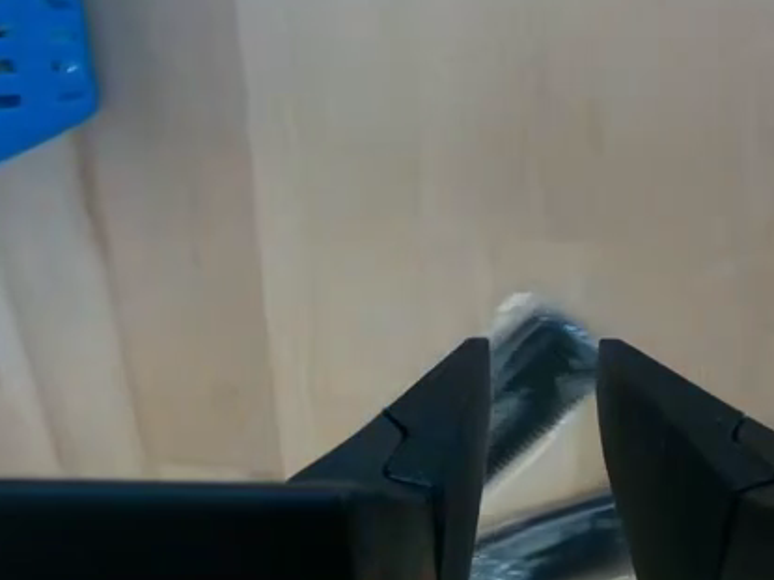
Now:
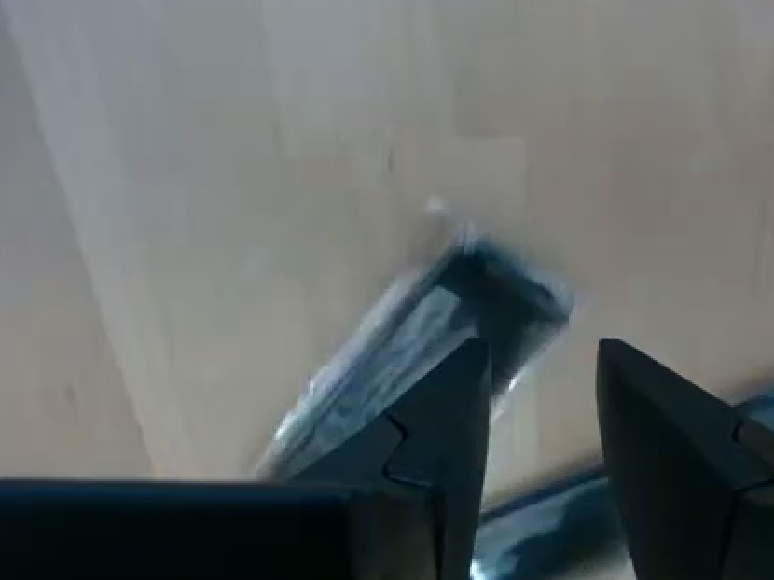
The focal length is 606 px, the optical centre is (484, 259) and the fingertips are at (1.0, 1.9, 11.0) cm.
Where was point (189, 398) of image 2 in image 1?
[318, 409]
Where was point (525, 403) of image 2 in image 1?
[569, 436]
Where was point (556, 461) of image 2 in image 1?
[595, 482]
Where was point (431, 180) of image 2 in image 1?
[518, 268]
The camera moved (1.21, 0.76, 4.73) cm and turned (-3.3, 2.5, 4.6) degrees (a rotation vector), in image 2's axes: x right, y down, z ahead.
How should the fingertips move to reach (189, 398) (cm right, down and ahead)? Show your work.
In image 1: (318, 409)
Lens distortion: small
With the camera's turn undone = (318, 409) rotated by (3.3, -2.5, -4.6) degrees = (303, 388)
Disparity in x = 303 - 189 = 114 px
Pixels from centre = 303 - 484 = -181 px
Depth = (focal length * move right - pixels from centre * move ahead) / disparity = (606 * 1.21 - (-181) * 4.73) / 114 = (733.26 - (-856.13)) / 114 = 1589.39 / 114 = 13.9 cm
Right of the camera = (x - centre x) * depth / focal length = (189 - 484) * 13.9 / 606 = -6.8 cm
Down from the camera = (y - centre y) * depth / focal length = (398 - 259) * 13.9 / 606 = 3.2 cm
Offset = (right, down, depth) - fingertips = (-6.8, 3.2, 13.9) - (1.0, 1.9, 11.0) = (-7.8, 1.3, 2.9) cm
Would closing now pinch that exact spot? no
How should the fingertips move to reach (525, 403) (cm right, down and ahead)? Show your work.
In image 1: (569, 436)
Lens distortion: small
With the camera's turn undone = (569, 436) rotated by (3.3, -2.5, -4.6) degrees = (553, 392)
Disparity in x = 553 - 525 = 28 px
Pixels from centre = 553 - 484 = 69 px
Depth = (focal length * move right - pixels from centre * move ahead) / disparity = (606 * 1.21 - 69 * 4.73) / 28 = (733.26 - 326.37) / 28 = 406.89 / 28 = 14.5 cm
Right of the camera = (x - centre x) * depth / focal length = (525 - 484) * 14.5 / 606 = 1.0 cm
Down from the camera = (y - centre y) * depth / focal length = (403 - 259) * 14.5 / 606 = 3.4 cm
Offset = (right, down, depth) - fingertips = (1.0, 3.4, 14.5) - (1.0, 1.9, 11.0) = (0.0, 1.5, 3.5) cm
Would closing now pinch that exact spot? no
